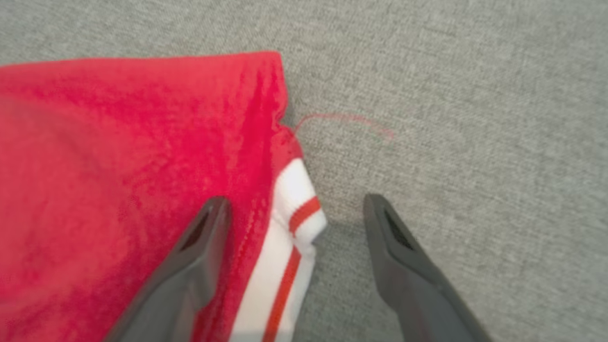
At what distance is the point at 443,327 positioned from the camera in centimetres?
6.7

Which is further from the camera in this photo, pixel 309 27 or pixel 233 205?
pixel 309 27

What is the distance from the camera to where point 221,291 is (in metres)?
0.095

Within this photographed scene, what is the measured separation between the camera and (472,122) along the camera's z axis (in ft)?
0.366

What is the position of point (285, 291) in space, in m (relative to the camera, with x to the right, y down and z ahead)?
(-0.005, 0.034, 0.094)

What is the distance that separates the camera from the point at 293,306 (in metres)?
0.095

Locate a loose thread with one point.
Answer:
[345, 118]

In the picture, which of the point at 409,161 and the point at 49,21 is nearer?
the point at 409,161

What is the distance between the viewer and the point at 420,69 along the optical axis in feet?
0.385

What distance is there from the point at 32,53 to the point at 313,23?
0.109m

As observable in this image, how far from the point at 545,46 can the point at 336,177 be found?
8.6 cm

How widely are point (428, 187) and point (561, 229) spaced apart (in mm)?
39

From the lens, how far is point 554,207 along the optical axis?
10.3 cm

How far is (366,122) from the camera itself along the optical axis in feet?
0.367

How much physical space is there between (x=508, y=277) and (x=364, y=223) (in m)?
0.042

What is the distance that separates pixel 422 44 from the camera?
0.395ft

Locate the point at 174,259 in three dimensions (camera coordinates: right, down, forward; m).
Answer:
(-0.030, 0.021, 0.077)

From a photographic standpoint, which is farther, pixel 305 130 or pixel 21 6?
pixel 21 6
